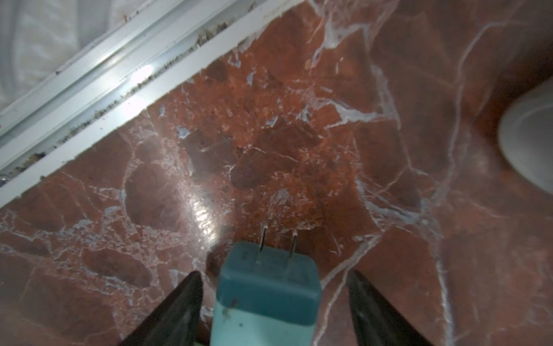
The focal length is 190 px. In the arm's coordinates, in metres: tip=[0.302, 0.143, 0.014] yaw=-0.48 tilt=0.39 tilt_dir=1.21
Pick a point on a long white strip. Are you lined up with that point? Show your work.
Long white strip: at (91, 136)
Spot straight below the gripper: (274, 284)
Offset right in the picture ~ -0.094 m
Offset up in the picture ~ 0.068 m
Picture right, in the arm's axes = (cos(yaw), sin(yaw)) = (cos(-0.48), sin(-0.48)) = (0.887, -0.462)
Picture up, in the arm's axes = (-sin(yaw), cos(yaw)) = (0.462, 0.887)
Move = offset right * picture right + offset up * picture up = -0.094 * (0.887, -0.462) + 0.068 * (0.462, 0.887) = (-0.052, 0.104) m
Goal = tip + move = (0.302, 0.143) + (-0.052, 0.104) = (0.250, 0.247) m
Distance to move = sqrt((-0.052)**2 + 0.104**2) = 0.116 m
Lined up (within 0.02 m)? 0.116 >= 0.02, so no
